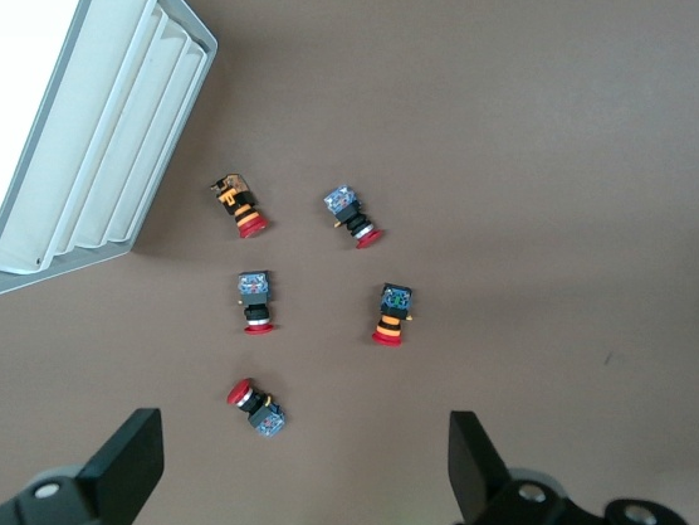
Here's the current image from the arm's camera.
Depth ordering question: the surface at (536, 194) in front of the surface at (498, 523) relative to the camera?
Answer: no
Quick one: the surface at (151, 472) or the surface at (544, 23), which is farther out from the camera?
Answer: surface at (544, 23)
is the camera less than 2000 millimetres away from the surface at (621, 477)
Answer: yes
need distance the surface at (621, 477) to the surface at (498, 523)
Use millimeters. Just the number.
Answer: 731
